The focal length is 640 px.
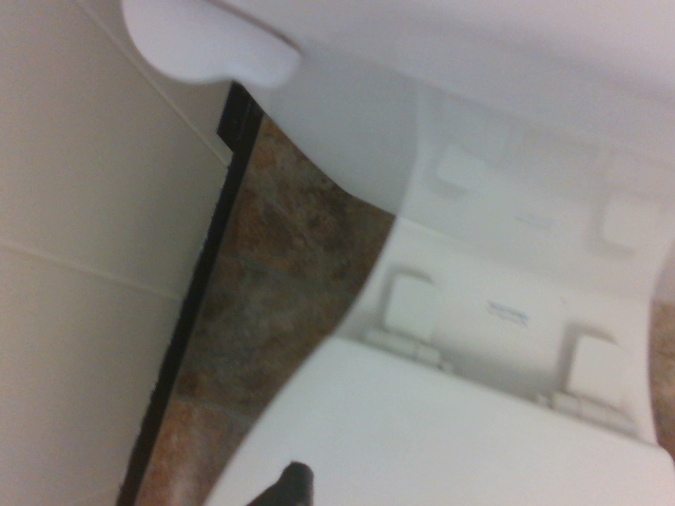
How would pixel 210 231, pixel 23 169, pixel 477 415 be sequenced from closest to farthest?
pixel 477 415 → pixel 23 169 → pixel 210 231

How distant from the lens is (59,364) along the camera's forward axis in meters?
0.67

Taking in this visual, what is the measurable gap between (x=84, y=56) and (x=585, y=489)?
520 millimetres

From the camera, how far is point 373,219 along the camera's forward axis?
40.93 inches

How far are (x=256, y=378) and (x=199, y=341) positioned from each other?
111mm

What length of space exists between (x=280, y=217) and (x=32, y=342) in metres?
0.50

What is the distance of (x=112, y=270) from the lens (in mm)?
717

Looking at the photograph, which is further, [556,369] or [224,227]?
[224,227]

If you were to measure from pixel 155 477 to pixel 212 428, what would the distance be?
0.369ft

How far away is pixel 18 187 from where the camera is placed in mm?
532

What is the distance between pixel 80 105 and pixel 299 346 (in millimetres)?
543

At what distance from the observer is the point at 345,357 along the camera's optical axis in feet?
1.37

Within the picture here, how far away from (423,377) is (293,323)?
2.068 feet

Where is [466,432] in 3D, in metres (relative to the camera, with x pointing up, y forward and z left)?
(-0.113, 0.390, -0.078)

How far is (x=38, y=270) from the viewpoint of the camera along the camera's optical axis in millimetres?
588

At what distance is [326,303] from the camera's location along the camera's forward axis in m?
1.02

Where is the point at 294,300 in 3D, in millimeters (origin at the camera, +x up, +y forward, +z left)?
(-87, 1027, 71)

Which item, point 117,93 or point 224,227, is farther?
point 224,227

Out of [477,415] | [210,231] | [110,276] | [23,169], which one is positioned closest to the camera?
[477,415]

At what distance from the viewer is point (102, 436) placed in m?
0.81

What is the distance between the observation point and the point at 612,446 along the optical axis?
38.1cm

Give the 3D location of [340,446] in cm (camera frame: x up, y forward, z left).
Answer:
(-12.2, 39.2, -0.1)

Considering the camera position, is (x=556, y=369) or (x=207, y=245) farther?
(x=207, y=245)
